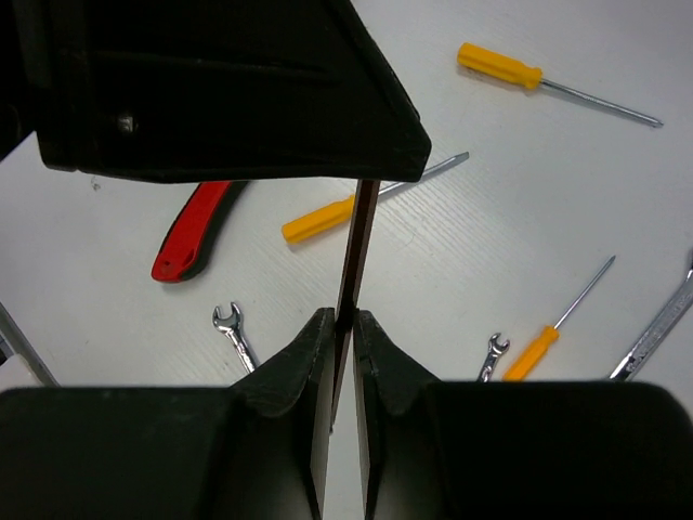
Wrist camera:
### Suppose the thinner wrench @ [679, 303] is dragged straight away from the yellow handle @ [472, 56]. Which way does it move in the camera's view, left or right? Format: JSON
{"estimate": "right"}

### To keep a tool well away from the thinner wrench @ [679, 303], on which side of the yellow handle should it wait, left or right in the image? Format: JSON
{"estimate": "left"}

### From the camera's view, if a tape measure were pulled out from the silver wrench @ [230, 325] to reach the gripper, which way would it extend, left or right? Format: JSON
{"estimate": "right"}

